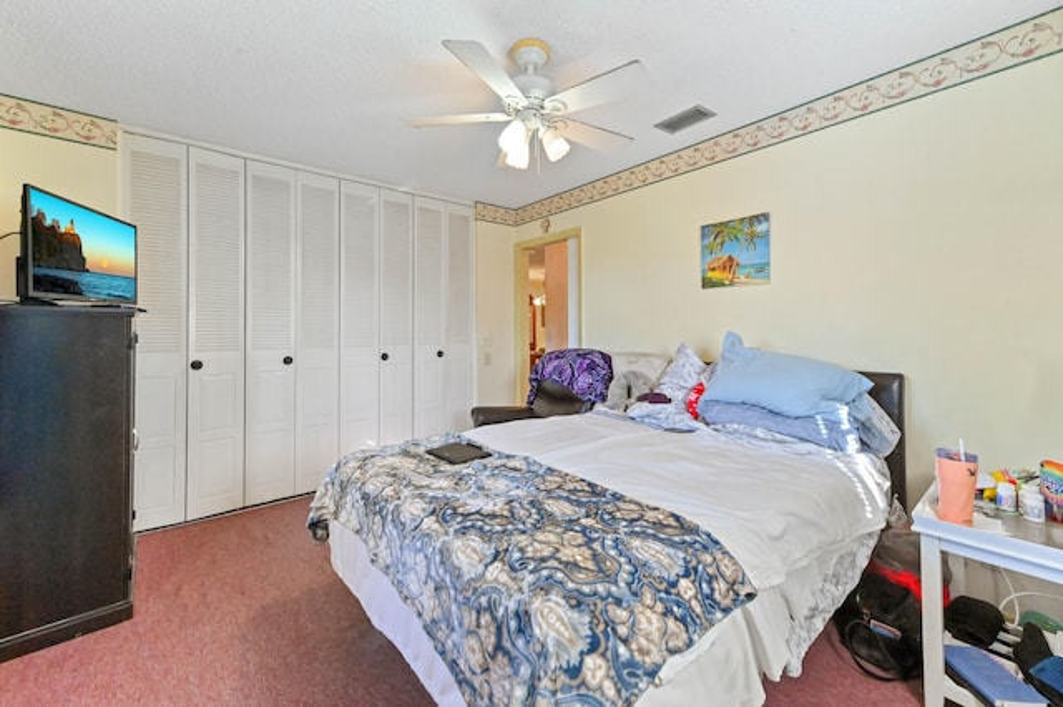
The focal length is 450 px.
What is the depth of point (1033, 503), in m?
1.382
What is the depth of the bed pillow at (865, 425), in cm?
202.5
